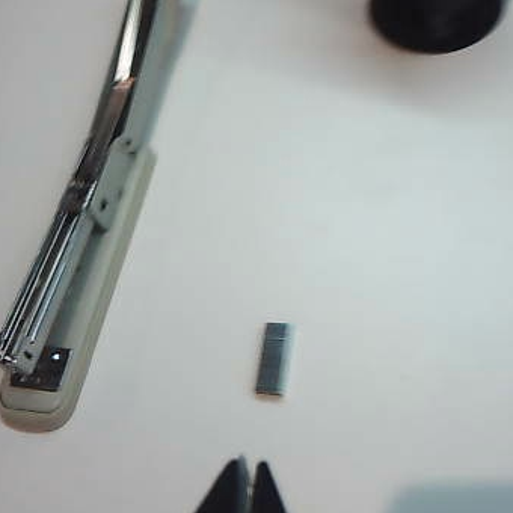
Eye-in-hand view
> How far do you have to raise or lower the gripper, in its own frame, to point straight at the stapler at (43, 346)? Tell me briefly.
Move the gripper 5.5 inches down.
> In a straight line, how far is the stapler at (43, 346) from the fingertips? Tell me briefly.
10.0 inches.
